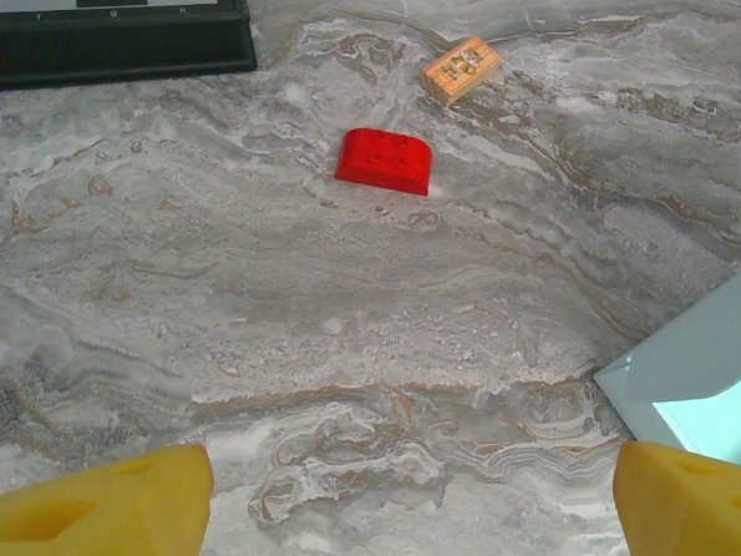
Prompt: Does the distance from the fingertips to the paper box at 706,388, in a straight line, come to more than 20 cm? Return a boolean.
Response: false

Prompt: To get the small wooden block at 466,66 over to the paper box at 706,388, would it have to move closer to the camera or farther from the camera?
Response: closer

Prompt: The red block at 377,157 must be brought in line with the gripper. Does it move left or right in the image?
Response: right

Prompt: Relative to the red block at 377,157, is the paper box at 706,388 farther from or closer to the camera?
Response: closer

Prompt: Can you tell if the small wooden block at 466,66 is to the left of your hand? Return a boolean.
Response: false

